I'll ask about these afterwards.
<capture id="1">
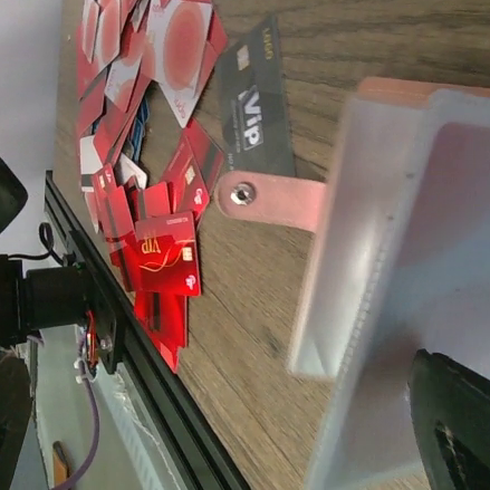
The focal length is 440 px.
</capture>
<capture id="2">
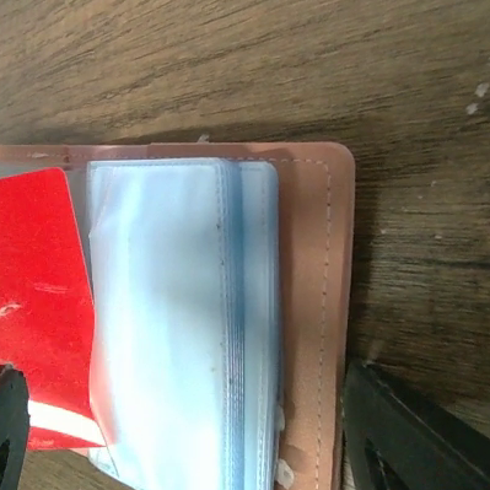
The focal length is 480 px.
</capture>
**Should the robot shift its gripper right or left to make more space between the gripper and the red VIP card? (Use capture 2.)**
Right

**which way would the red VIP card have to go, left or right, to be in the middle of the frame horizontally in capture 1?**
Right

